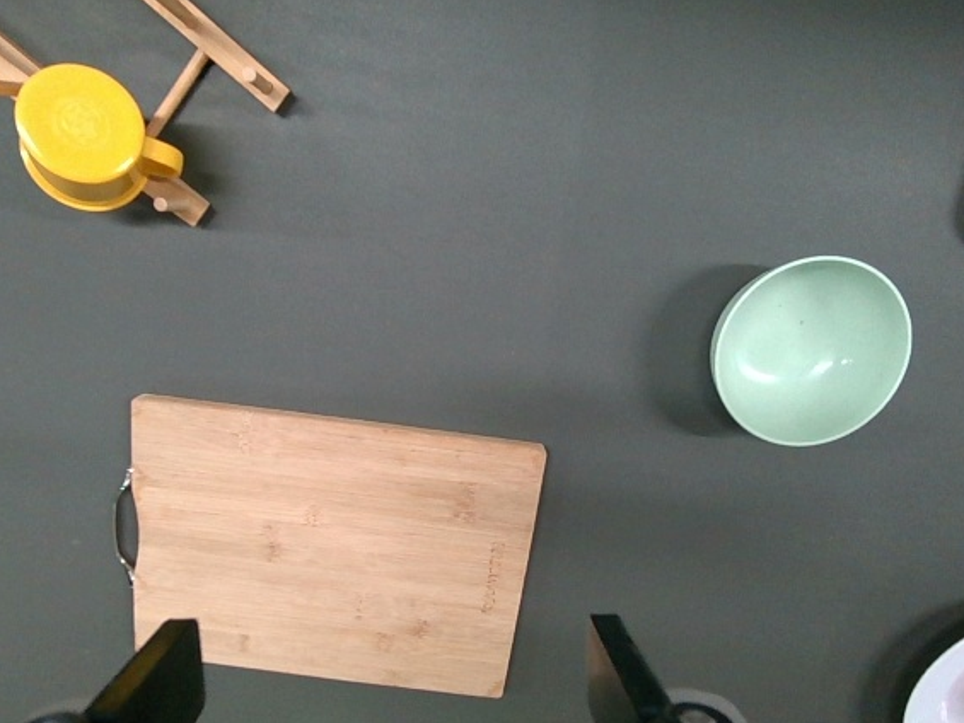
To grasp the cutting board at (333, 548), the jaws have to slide left.
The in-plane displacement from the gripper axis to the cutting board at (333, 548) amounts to 7.8 centimeters left and 8.7 centimeters down.
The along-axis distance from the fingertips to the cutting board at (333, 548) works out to 38.0 centimeters.
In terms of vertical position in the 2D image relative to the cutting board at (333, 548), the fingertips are further down.
